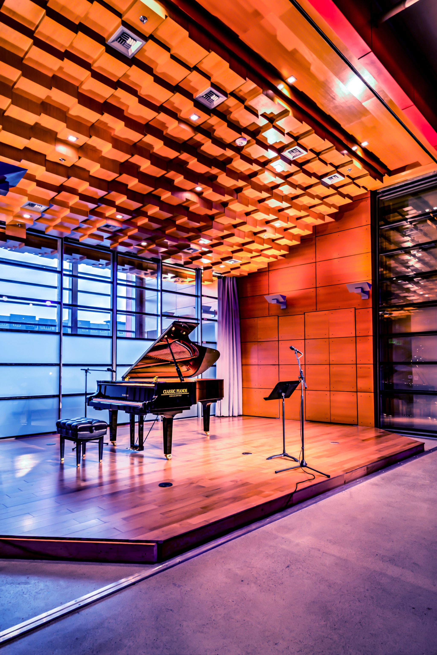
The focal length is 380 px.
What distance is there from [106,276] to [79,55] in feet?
15.0

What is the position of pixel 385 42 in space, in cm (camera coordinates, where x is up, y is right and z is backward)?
(293, 171, -388)

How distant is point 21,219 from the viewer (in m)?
5.77

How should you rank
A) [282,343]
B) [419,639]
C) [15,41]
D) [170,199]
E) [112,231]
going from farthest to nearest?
[282,343], [112,231], [170,199], [15,41], [419,639]

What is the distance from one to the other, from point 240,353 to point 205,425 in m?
3.19

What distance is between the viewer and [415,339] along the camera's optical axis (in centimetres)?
666

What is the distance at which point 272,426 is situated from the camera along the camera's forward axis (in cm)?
738

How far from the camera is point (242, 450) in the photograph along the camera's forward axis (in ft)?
16.8

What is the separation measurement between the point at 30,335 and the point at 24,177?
287 cm

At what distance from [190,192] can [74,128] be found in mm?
1893

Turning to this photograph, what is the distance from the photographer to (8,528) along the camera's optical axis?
2594mm

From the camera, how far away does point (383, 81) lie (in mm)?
3861

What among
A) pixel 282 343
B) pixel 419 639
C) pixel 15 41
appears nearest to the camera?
pixel 419 639

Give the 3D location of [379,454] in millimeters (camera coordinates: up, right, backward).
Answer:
(-1614, 2050, -4801)

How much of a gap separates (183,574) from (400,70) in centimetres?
506

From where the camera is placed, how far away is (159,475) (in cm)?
391

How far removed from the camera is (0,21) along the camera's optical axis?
9.47 feet

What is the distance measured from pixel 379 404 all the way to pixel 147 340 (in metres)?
4.76

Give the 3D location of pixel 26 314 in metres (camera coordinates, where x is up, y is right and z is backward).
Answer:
(0.23, -3.32, -6.52)

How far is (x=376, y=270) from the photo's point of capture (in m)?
7.04

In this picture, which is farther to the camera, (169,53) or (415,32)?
(415,32)

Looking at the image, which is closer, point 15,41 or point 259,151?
point 15,41
